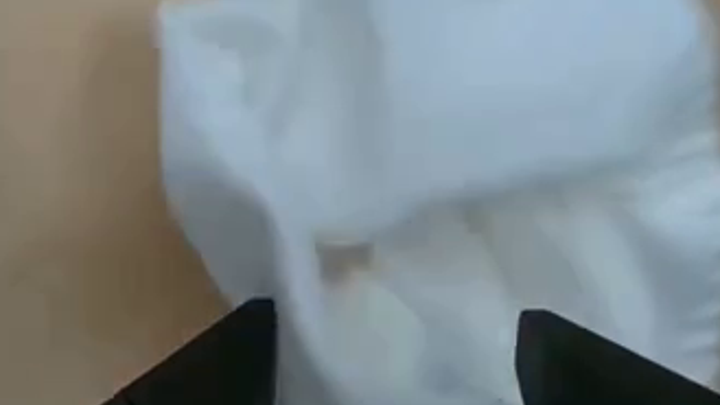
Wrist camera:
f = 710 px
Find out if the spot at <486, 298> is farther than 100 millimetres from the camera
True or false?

true

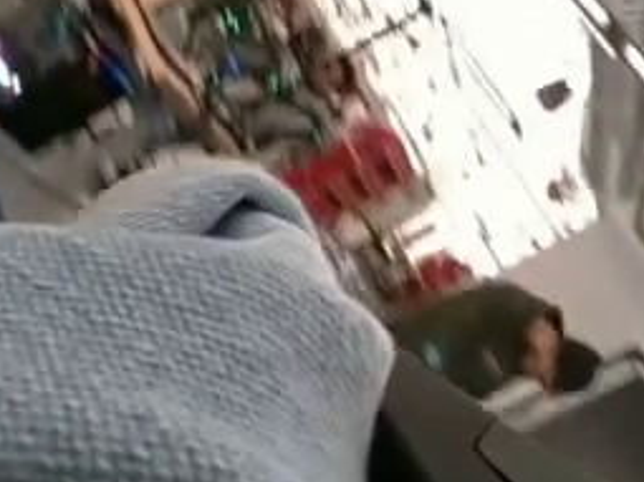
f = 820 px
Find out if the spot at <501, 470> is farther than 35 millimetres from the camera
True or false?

true

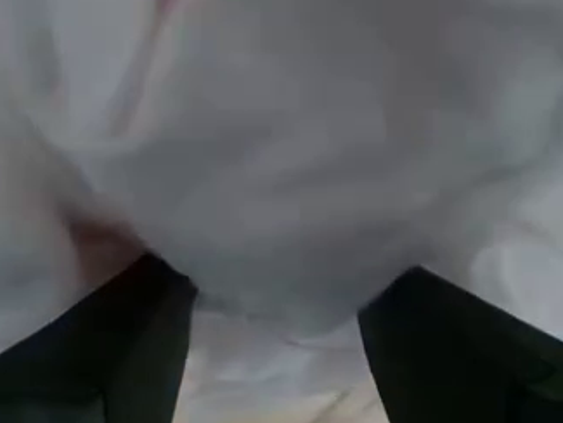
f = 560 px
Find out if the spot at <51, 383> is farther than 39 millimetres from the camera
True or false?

true

